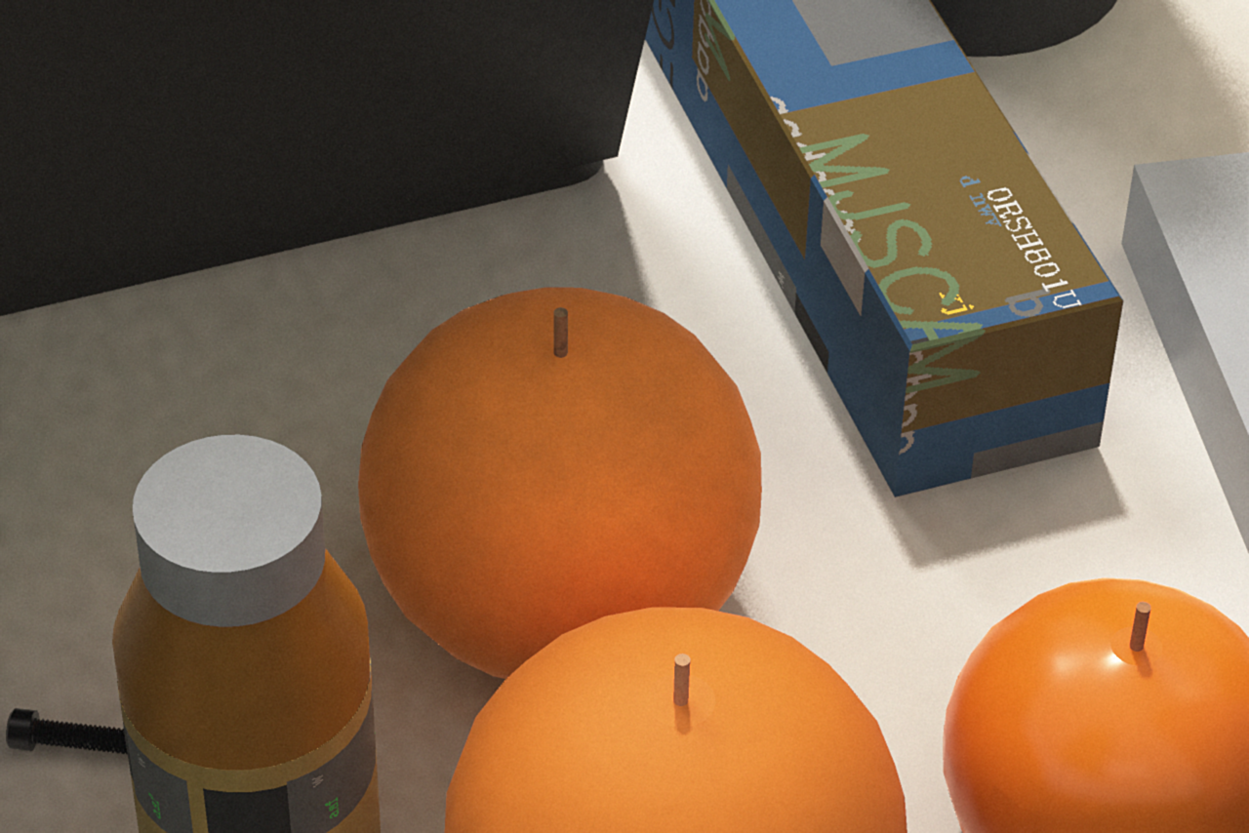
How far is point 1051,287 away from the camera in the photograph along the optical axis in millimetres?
668

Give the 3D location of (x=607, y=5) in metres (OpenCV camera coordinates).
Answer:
(-0.003, -0.083, 0.688)

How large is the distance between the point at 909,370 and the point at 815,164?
0.056 meters

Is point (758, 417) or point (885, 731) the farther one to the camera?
point (758, 417)

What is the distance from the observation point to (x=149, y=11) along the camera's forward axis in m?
0.636

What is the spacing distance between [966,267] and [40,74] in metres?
0.183

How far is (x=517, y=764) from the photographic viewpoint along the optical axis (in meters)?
0.557

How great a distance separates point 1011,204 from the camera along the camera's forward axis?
0.685 m

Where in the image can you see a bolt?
(60, 733)

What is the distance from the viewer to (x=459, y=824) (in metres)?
0.566

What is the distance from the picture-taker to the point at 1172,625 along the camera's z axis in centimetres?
59.0

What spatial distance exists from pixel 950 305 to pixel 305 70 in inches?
5.32

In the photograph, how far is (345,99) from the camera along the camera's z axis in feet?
2.256

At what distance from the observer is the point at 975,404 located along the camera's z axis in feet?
2.211

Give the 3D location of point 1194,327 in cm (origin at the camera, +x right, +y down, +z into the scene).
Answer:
(11.6, -1.8, 69.5)

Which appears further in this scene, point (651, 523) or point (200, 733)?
point (651, 523)

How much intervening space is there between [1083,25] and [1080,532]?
0.158 metres

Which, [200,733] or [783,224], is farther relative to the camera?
[783,224]
